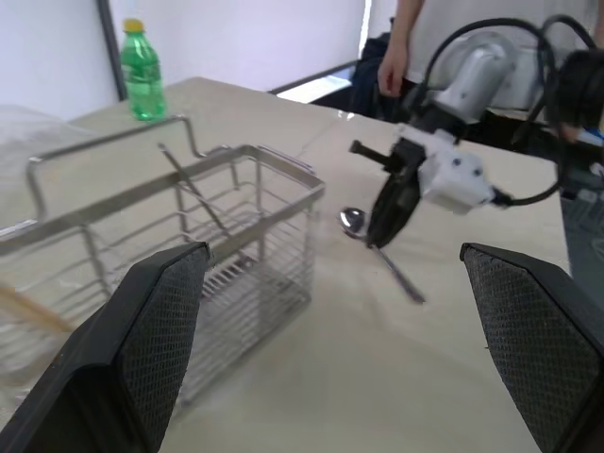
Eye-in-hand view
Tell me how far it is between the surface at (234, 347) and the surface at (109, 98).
Around 79.5 cm.
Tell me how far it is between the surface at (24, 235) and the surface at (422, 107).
Around 32.4 cm.
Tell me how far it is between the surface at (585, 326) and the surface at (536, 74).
Around 33.6 cm.
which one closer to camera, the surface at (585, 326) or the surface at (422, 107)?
I'd say the surface at (585, 326).
